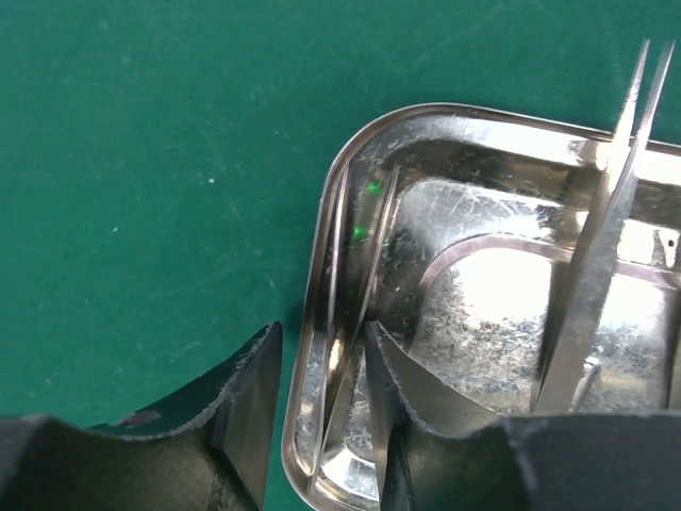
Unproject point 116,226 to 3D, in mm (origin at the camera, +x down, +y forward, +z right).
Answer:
(-12, 156, -87)

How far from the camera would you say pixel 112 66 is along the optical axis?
137mm

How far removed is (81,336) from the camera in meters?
0.176

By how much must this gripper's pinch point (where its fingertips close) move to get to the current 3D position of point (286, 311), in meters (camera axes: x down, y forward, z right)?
(-0.005, 0.004, -0.014)

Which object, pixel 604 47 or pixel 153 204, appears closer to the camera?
pixel 604 47

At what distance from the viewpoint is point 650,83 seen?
10.9 cm

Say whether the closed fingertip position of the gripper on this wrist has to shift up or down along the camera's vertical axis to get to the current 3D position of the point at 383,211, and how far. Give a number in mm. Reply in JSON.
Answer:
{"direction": "up", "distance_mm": 40}

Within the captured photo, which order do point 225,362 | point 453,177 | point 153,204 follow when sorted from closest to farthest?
point 225,362
point 453,177
point 153,204

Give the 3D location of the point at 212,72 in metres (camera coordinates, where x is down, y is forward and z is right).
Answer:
(-0.059, 0.131, -0.043)

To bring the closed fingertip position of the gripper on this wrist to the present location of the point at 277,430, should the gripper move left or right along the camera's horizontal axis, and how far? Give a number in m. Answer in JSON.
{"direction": "left", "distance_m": 0.020}

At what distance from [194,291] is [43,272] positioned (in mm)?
69

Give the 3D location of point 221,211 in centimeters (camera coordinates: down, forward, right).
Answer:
(-1.7, 14.5, -4.4)

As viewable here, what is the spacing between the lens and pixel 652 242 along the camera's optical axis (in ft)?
0.395

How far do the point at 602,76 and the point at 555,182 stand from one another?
0.030 m

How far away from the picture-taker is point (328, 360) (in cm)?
15.3

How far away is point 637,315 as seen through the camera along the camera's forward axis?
12.8 cm

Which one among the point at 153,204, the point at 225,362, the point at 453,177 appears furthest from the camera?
the point at 153,204

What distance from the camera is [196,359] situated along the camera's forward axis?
167 millimetres

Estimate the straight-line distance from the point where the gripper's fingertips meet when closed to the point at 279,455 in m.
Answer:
0.067

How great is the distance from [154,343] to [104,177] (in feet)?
0.222

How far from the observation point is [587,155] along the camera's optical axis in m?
0.116

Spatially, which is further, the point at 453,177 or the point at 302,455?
the point at 302,455

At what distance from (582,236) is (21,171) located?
200 mm

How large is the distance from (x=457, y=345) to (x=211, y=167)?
10.4cm

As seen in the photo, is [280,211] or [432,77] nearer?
[432,77]

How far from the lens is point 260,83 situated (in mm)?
129

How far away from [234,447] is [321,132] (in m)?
0.092
